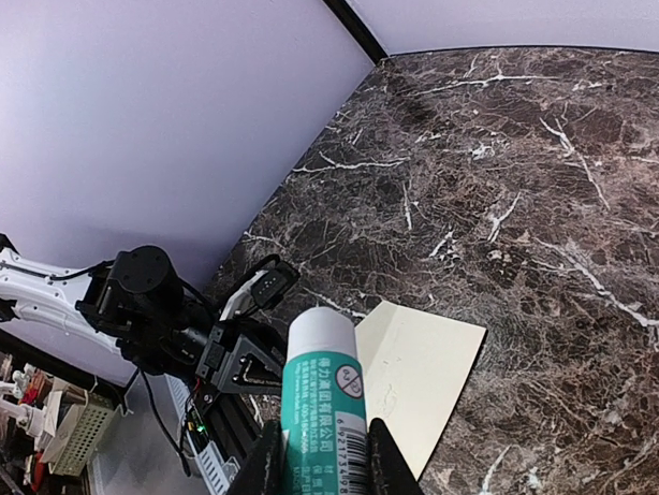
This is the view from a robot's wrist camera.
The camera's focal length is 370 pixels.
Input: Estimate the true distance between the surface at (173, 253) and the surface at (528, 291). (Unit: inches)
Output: about 25.4 in
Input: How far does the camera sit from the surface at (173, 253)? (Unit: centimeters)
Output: about 71.0 cm
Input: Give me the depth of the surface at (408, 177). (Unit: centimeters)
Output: about 50.8 cm
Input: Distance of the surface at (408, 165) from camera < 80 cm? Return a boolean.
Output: true
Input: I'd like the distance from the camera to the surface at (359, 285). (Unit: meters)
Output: about 0.462 m
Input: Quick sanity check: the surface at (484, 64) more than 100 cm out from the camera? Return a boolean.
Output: false
